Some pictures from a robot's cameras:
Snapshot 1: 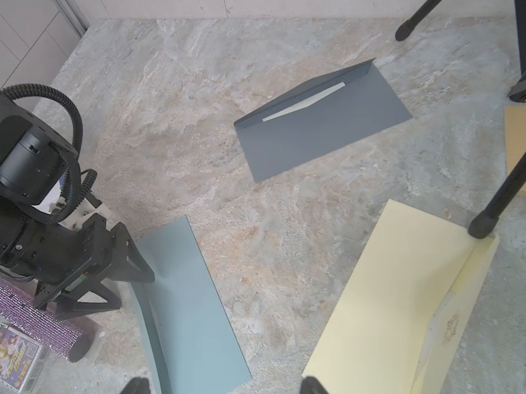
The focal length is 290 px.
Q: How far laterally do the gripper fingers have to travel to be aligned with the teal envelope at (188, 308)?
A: left by 0.045 m
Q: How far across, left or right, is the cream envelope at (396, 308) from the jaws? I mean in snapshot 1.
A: right by 0.185 m
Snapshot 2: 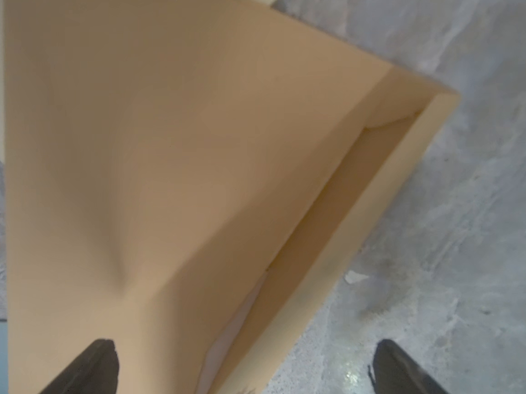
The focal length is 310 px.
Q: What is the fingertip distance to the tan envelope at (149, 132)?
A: 0.068 m
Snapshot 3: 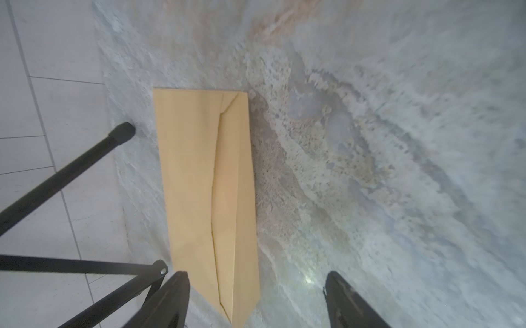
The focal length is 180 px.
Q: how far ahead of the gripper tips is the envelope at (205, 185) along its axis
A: 0.083 m
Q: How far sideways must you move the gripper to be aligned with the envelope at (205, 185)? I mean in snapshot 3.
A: left by 0.047 m
